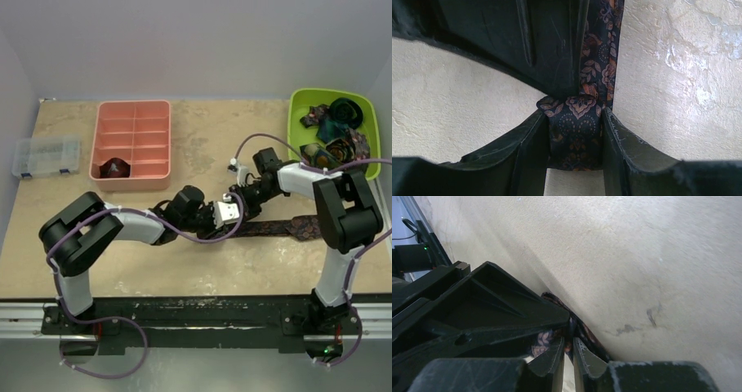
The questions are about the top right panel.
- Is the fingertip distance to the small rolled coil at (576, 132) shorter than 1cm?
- No
